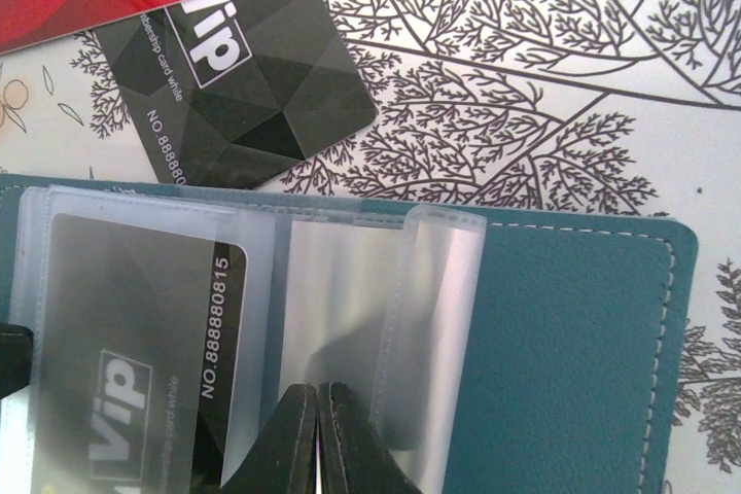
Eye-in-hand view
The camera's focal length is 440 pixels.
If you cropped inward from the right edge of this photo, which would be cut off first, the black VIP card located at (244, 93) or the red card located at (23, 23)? the black VIP card
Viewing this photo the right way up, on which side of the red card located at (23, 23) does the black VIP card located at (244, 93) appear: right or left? right
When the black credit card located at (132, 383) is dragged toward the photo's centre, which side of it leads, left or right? right
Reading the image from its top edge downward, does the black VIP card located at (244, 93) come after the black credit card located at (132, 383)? no
